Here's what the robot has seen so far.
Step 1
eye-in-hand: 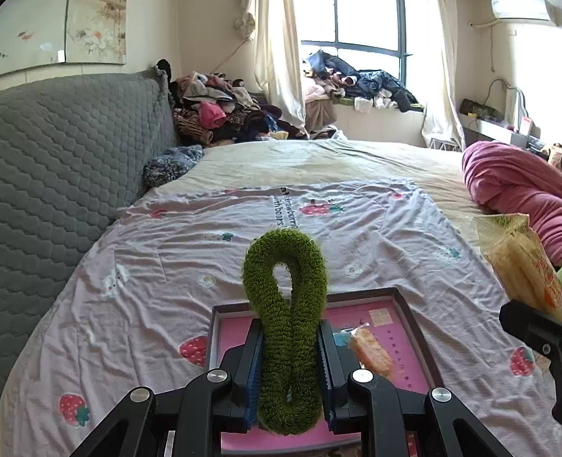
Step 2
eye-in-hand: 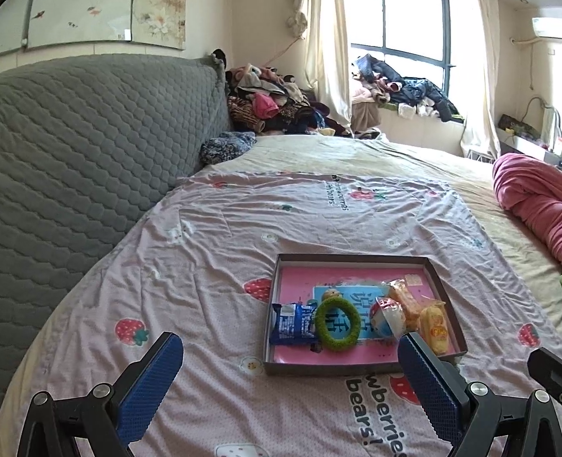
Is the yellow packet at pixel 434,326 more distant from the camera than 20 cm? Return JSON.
{"value": true}

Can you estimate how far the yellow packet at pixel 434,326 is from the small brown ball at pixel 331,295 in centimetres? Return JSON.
{"value_cm": 17}

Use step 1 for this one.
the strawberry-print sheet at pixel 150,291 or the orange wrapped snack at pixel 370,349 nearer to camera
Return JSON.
{"value": "orange wrapped snack"}

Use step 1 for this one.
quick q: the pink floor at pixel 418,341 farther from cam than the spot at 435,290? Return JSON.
{"value": false}

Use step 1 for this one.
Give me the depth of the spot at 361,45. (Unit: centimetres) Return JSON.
{"value_cm": 254}

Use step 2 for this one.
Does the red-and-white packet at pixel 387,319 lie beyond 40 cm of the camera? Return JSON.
{"value": false}

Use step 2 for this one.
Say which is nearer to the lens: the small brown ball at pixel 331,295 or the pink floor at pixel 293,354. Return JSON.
{"value": "pink floor"}

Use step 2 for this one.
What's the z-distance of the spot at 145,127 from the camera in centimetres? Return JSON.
{"value_cm": 77}

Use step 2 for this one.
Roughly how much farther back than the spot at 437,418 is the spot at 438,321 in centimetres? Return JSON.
{"value_cm": 25}

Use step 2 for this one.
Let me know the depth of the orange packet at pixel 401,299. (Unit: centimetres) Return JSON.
{"value_cm": 37}

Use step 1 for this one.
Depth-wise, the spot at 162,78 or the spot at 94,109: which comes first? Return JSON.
{"value": "spot at 94,109"}

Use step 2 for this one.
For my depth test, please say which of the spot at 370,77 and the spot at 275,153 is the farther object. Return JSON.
{"value": "spot at 370,77"}

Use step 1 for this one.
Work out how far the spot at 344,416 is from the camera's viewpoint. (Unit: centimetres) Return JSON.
{"value_cm": 6}

